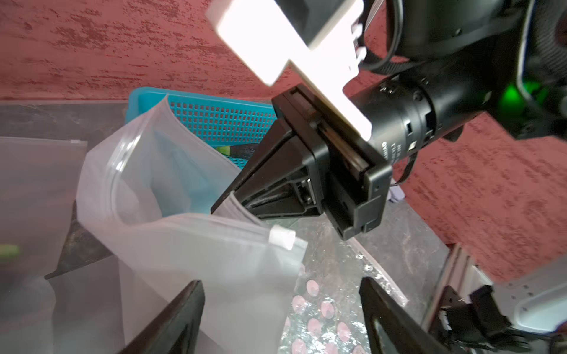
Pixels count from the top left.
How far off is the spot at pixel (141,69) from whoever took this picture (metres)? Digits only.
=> 0.443
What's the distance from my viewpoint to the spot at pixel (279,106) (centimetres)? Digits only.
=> 14.6
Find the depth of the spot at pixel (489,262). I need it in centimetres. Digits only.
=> 61.7
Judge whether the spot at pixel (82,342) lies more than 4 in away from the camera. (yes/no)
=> yes
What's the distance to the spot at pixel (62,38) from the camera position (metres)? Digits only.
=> 0.343
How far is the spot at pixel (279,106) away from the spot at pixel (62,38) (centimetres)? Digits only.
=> 46.0
